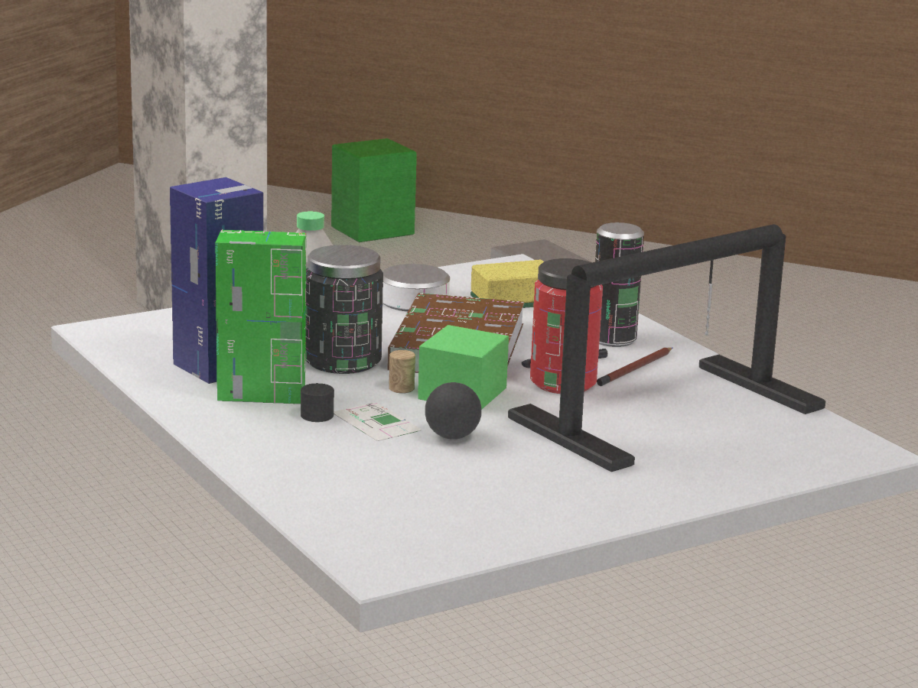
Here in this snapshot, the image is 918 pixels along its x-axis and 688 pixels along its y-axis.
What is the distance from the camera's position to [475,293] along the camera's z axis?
7.502ft

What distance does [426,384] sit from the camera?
197.5 cm

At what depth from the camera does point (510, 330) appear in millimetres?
2111

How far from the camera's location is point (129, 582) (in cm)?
331.9

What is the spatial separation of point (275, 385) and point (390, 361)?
12.7cm

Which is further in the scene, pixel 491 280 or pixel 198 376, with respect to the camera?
pixel 491 280

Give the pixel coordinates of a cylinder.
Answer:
[402,371]

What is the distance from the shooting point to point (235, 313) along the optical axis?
1.928 metres

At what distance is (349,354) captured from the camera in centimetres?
203.4

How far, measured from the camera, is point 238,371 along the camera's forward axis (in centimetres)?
195.0

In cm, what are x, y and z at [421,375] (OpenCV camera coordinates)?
(-3.9, 3.3, 197.4)

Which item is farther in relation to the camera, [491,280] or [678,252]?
[491,280]

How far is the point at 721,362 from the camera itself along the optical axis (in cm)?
208.4

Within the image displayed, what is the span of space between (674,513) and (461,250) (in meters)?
3.474

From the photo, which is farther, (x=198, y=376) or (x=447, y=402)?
(x=198, y=376)

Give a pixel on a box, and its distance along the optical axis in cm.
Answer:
(464,361), 194.9 cm

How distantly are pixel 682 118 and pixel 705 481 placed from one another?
346.0 centimetres

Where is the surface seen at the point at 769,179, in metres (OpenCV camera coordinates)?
(0.840, -0.446, 5.133)

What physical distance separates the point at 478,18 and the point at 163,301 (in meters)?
1.350
